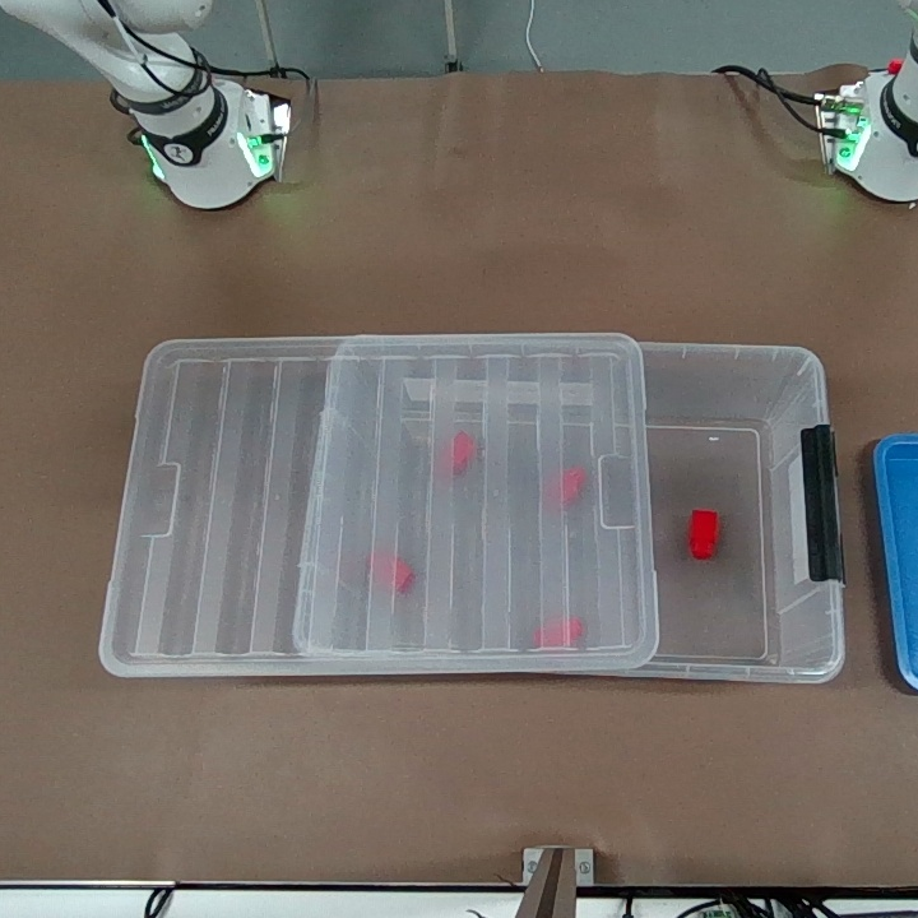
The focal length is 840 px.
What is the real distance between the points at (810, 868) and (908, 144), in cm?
96.6
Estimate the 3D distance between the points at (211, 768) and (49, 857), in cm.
20.3
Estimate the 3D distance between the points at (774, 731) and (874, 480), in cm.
35.4
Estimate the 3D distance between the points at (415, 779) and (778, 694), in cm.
45.3
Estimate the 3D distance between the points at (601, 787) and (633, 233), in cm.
78.4
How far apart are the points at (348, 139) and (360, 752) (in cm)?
93.7
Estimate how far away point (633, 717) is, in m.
1.026
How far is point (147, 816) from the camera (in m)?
0.998
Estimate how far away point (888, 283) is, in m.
1.238
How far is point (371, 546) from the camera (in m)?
0.916
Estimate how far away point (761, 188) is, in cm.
130.1
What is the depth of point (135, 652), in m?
0.872
